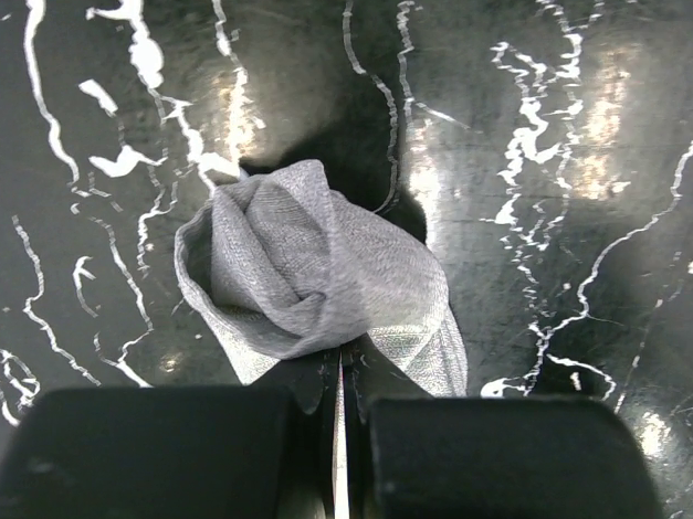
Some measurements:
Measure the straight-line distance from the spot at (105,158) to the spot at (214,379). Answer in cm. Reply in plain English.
Taking depth into account, the spot at (105,158) and the spot at (214,379) are 10.0 centimetres apart.
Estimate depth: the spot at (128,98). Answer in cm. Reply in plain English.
The distance between the lens and the spot at (128,98) is 13.0 centimetres.
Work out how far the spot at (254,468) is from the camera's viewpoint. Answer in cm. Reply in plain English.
In camera coordinates, the spot at (254,468) has a depth of 3.1 centimetres.
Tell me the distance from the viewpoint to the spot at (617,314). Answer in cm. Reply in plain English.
Relative to the camera, the spot at (617,314) sits at a depth of 16.6 centimetres.
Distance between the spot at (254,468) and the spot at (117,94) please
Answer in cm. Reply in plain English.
The spot at (254,468) and the spot at (117,94) are 13.3 centimetres apart.
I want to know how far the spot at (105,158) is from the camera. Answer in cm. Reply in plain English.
From where the picture was taken, the spot at (105,158) is about 13.9 centimetres away.
